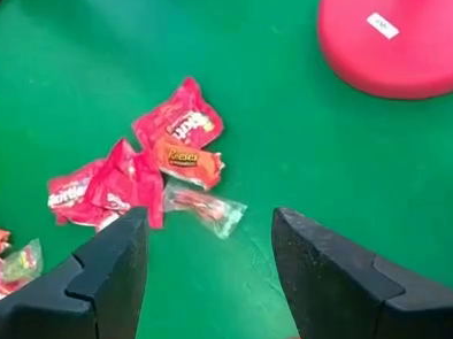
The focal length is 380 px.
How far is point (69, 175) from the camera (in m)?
0.42
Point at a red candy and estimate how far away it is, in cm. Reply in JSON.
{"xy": [184, 118], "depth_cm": 36.3}
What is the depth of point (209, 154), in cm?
33.1
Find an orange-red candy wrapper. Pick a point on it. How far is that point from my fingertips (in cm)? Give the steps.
Where the fingertips would meet: at (220, 229), depth ≈ 10.9 cm
Orange-red candy wrapper: at (190, 164), depth ≈ 33.7 cm
Ahead = object depth − fingertip depth = 33.7 − 10.9 = 22.8 cm
Right of the fingertips ≈ -0.5 cm
Down from the fingertips ≈ -2.0 cm
Straight-line distance = √(ahead² + right² + down²) = √(22.8² + (-0.5)² + (-2.0)²) = 22.9 cm
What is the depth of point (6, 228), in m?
0.44
